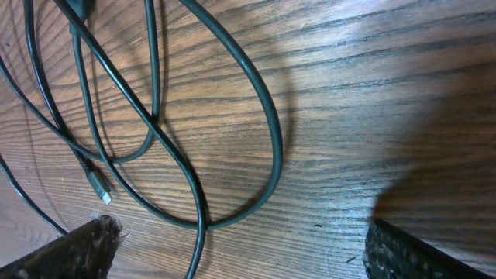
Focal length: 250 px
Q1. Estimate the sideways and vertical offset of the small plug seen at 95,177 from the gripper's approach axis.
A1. Left: 119 millimetres, down: 39 millimetres.

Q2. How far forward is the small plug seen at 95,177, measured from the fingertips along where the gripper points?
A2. 93 millimetres.

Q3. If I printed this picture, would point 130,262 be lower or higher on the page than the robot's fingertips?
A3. Lower.

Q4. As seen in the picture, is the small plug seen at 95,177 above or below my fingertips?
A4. Above.

